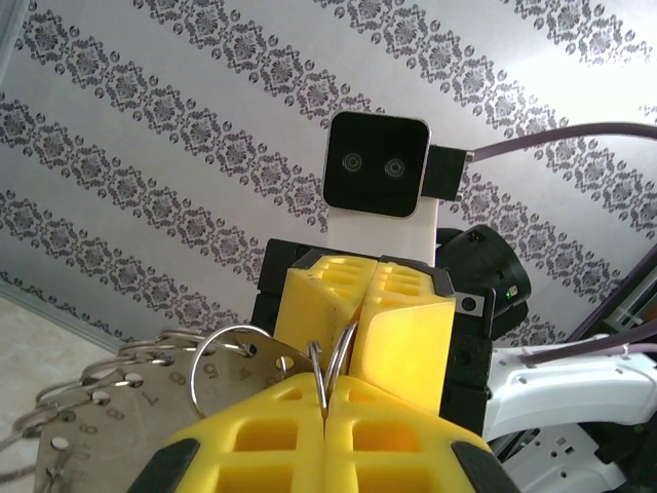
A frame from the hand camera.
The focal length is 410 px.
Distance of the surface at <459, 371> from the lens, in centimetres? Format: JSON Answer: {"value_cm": 16.3}
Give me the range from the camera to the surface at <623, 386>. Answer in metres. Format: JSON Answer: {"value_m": 0.310}
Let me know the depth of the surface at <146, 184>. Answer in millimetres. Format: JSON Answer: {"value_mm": 618}
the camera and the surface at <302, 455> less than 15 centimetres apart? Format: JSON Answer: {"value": true}
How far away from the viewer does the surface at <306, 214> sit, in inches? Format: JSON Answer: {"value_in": 24.9}
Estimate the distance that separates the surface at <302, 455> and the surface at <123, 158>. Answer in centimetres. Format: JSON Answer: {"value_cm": 64.4}
